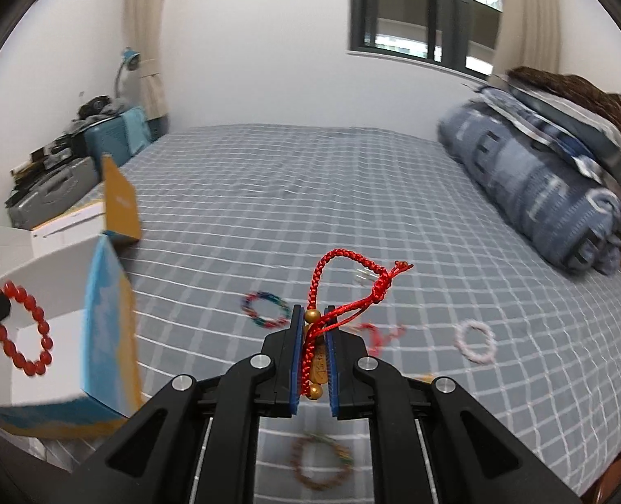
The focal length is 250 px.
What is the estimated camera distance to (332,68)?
2.927ft

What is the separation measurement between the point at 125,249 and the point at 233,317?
318 millimetres

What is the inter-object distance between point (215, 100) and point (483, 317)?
133.6 cm

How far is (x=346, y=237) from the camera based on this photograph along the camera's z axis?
1.587ft

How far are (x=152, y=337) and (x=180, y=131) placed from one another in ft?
3.881

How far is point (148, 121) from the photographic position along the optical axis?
975mm

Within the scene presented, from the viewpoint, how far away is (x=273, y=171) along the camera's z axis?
767 millimetres

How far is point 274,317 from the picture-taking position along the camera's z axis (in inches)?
12.50

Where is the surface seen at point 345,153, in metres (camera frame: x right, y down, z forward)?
(0.129, -0.369, 0.882)

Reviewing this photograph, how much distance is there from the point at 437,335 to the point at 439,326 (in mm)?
17

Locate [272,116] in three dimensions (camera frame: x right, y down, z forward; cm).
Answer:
(-18.3, -64.1, 106.3)

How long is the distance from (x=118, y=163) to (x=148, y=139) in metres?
0.245

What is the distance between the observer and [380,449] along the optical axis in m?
0.040

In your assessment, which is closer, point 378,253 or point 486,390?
point 486,390

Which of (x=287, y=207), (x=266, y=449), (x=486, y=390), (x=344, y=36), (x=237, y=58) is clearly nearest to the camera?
(x=266, y=449)

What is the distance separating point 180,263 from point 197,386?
388 millimetres

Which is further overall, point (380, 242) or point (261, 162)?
point (261, 162)

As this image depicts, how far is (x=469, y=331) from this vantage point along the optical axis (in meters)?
0.293

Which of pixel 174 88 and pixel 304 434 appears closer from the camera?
pixel 304 434

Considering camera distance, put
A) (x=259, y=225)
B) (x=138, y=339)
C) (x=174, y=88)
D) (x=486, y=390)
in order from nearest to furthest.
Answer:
(x=486, y=390) < (x=138, y=339) < (x=259, y=225) < (x=174, y=88)

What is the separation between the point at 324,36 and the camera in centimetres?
79.9

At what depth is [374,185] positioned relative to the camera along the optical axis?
27.69 inches

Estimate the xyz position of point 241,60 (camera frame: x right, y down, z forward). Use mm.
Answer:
(-331, -893, 894)
